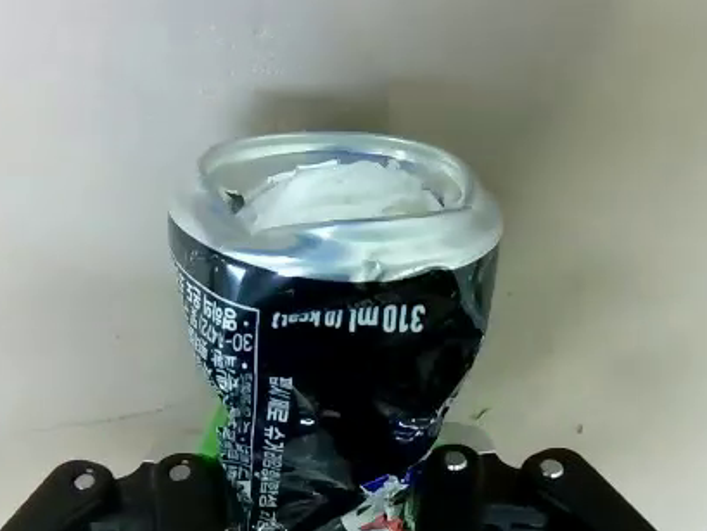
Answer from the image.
Q: Find the real distance, not the image one, between pixel (44, 192) and the crushed black can at (331, 374). Roughly is fine.
A: approx. 89 millimetres
Q: Tell me which of the crushed black can at (331, 374) and pixel (438, 104) sits nearer to the lens.
A: the crushed black can at (331, 374)
Q: If you measured from the camera, would pixel (382, 291) or pixel (44, 192) be closer?
A: pixel (382, 291)
Q: What distance is pixel (244, 113) from the camera at? Roughly is fine.
A: approx. 128 millimetres
Q: Could you estimate how far pixel (237, 28) is from the camera? Roughly is fine.
A: approx. 118 millimetres
